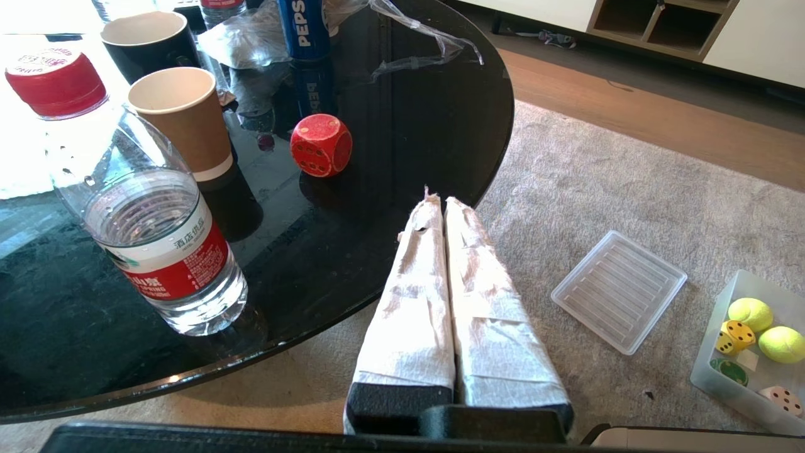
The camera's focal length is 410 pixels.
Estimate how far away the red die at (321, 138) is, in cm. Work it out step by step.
Actual span ≈ 6.6 cm
Edges: (321, 114), (321, 176)
Apparent span = 176 − 114 = 62 px
Distance from the camera = focal length × actual span ÷ apparent span = 410 × 6.6 ÷ 62 = 43.6 cm
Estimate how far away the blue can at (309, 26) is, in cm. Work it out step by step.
Actual span ≈ 6.3 cm
Edges: (283, 32), (326, 23)
Apparent span = √((326 − 283)² + (32 − 23)²) = 44 px
Distance from the camera = focal length × actual span ÷ apparent span = 410 × 6.3 ÷ 44 = 58.7 cm
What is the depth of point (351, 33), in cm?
67.2
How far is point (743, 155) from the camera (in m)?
1.194
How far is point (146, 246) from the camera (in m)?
0.222
